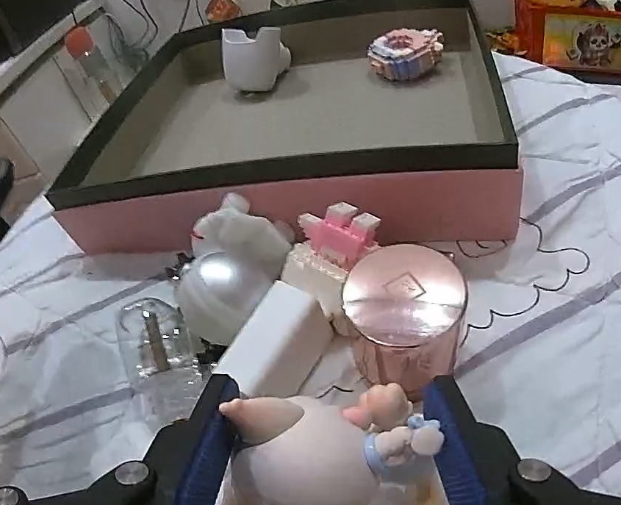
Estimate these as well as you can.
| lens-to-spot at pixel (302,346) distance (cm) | 18.5 |
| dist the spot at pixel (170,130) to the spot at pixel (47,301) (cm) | 18.0 |
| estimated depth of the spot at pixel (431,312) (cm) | 15.1 |
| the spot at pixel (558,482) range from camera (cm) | 6.5 |
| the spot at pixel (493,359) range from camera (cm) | 18.0 |
